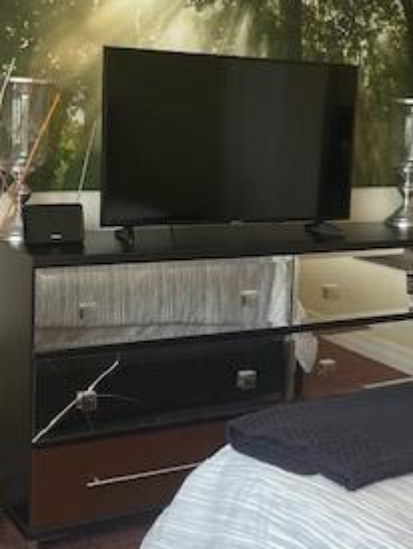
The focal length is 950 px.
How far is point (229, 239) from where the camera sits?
296 centimetres

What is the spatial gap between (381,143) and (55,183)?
1300 millimetres

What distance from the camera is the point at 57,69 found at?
9.58 ft

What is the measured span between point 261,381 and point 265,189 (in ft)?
2.02

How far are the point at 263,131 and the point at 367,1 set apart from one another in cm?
80

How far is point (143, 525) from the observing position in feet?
9.56

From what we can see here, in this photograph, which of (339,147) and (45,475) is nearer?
(45,475)

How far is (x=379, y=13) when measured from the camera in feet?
11.4

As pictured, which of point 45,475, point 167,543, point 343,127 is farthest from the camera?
point 343,127

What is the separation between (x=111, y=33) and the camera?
2990 mm

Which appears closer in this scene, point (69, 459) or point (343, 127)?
point (69, 459)

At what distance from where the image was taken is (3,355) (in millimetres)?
2812

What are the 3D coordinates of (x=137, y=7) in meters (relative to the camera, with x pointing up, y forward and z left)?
(0.85, 3.02, 0.22)

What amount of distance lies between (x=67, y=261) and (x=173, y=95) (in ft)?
2.09

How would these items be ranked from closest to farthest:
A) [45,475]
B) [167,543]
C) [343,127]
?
[167,543]
[45,475]
[343,127]

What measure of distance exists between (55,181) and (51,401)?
0.71 metres

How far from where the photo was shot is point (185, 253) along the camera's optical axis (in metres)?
2.72

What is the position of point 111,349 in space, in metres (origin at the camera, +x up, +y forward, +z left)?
(-0.20, 2.68, 0.26)

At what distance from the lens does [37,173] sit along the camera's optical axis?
2930 millimetres

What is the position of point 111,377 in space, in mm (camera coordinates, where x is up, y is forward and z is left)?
(-285, 2715, 262)

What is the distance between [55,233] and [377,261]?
1070 mm

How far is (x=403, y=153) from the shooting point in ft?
11.5

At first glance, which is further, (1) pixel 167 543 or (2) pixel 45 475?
(2) pixel 45 475
